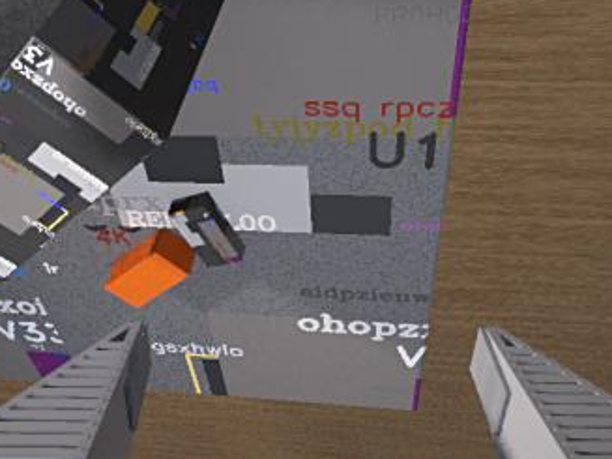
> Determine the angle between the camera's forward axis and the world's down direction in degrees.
47
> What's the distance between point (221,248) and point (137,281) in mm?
72
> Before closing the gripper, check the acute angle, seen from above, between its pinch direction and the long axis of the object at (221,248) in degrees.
65
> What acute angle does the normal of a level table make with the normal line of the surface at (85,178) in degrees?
0
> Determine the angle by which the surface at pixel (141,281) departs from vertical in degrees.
90
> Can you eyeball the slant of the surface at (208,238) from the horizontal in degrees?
0
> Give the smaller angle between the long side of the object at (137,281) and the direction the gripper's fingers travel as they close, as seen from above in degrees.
47
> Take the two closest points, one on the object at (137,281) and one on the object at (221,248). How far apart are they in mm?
8
